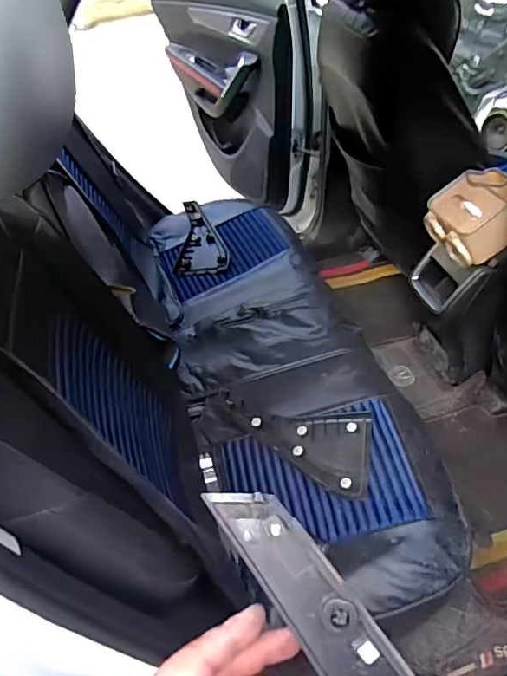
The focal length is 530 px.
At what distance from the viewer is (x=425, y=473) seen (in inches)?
34.54

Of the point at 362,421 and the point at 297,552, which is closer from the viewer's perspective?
the point at 297,552

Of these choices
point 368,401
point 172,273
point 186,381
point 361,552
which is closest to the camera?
point 361,552

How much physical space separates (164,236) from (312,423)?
777mm

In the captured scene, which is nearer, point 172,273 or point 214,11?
point 172,273

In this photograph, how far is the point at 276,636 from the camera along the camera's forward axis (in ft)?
0.963

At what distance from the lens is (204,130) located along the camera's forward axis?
74.16 inches

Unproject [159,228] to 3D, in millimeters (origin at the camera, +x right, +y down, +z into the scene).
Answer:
(-266, -306, 1519)

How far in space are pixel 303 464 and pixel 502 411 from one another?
2.136 feet

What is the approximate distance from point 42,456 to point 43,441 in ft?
0.042

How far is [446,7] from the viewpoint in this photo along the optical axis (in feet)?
3.441

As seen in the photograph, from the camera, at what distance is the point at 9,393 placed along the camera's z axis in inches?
17.38

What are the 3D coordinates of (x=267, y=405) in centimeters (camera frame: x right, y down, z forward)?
(2.8, 13.5, 104.9)

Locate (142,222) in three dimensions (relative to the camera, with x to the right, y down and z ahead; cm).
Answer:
(-30.0, -31.1, 146.3)

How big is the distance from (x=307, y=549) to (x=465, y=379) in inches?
46.05

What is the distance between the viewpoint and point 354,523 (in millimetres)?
848

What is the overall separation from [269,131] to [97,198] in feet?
2.211

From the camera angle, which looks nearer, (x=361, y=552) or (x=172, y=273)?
(x=361, y=552)

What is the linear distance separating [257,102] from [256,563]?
1603mm

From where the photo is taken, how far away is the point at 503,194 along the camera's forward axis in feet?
3.536

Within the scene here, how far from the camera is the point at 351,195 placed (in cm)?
162.9

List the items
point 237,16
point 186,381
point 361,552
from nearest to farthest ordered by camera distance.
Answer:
point 361,552
point 186,381
point 237,16

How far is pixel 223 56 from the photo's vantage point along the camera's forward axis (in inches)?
65.88
